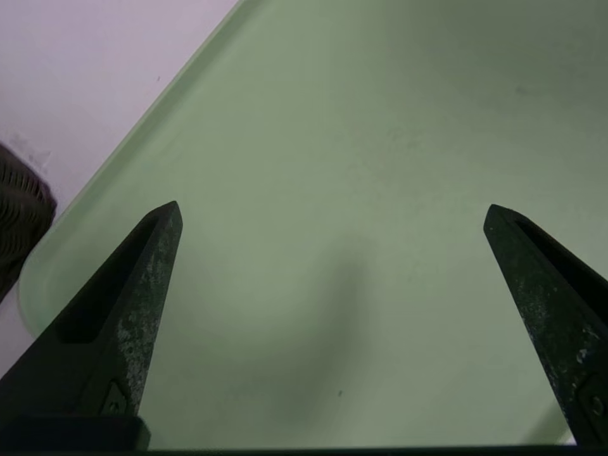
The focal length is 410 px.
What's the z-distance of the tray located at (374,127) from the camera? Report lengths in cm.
Looks like 22.2 centimeters.
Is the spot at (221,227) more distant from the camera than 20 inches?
no
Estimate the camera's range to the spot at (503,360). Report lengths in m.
Around 0.198 meters.
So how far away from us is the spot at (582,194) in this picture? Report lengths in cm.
The spot at (582,194) sits about 20.1 centimeters away.
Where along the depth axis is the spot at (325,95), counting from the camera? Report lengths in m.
Depth: 0.228 meters.
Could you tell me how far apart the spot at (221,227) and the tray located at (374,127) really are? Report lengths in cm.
It comes to 10.0 centimeters.
